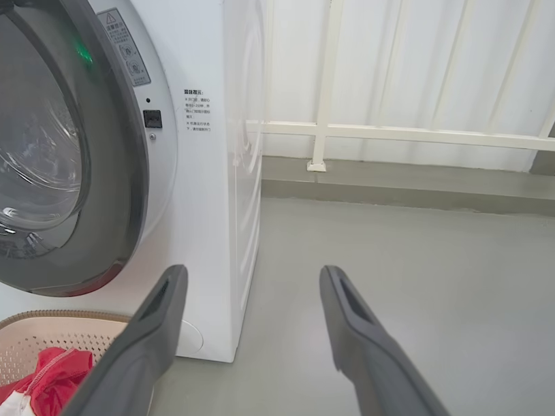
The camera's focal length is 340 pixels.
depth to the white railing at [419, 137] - 130 cm
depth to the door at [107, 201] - 37 cm
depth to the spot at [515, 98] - 130 cm
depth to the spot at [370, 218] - 122 cm
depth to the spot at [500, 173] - 148 cm
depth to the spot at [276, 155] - 143 cm
